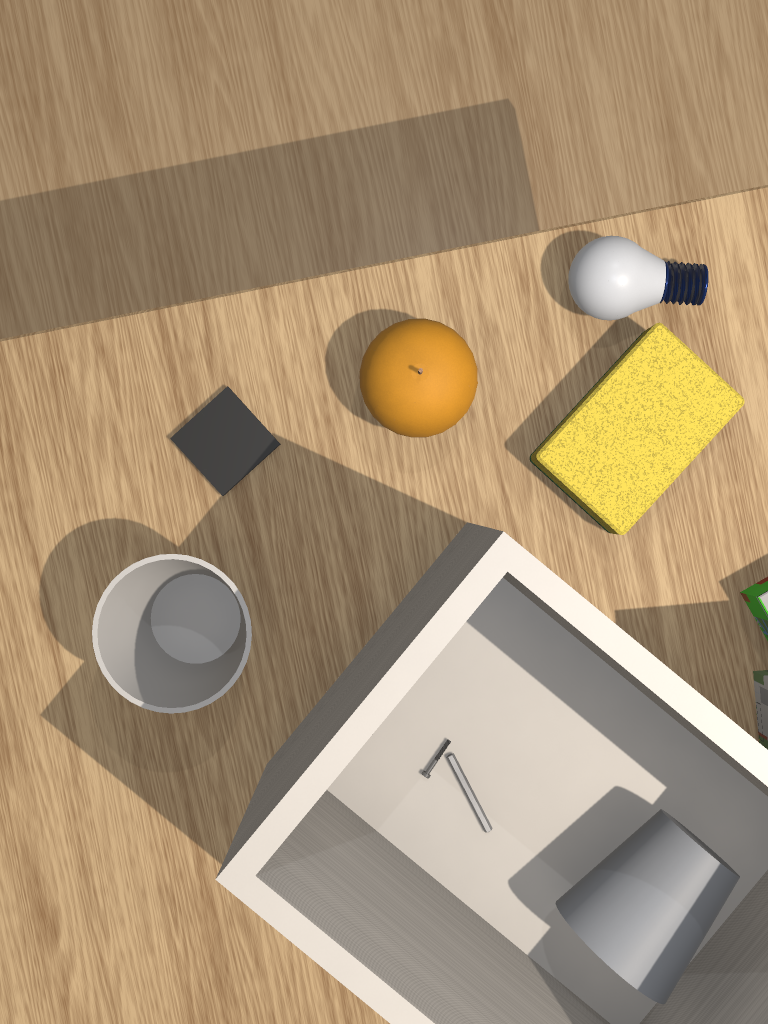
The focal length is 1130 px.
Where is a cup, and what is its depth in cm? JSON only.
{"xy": [171, 633], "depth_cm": 71.7}
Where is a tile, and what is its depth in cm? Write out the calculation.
Pixel: (225, 441)
Endpoints: (196, 467), (254, 415)
Span in pixels = sqrt((254 - 196)^2 + (467 - 415)^2) = 78 px
Physical span: about 4.9 cm
Depth = focal length * physical span / span in pixels = 1130 * 4.9 / 78 = 71.0 cm
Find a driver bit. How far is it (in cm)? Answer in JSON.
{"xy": [469, 792], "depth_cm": 71.4}
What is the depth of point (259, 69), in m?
1.609
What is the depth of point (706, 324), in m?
0.719
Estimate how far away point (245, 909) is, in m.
0.723
